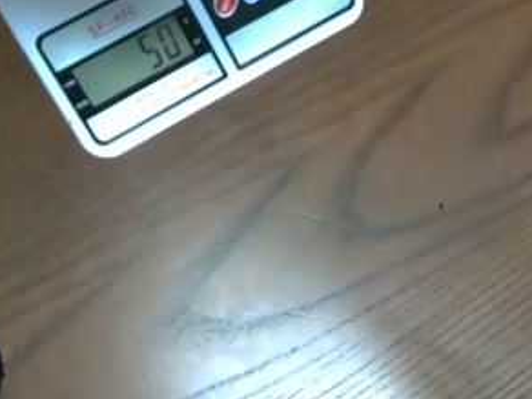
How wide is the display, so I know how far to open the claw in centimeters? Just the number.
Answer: 2.0
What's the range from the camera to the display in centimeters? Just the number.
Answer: 26.9
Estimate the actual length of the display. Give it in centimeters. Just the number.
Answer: 5.1
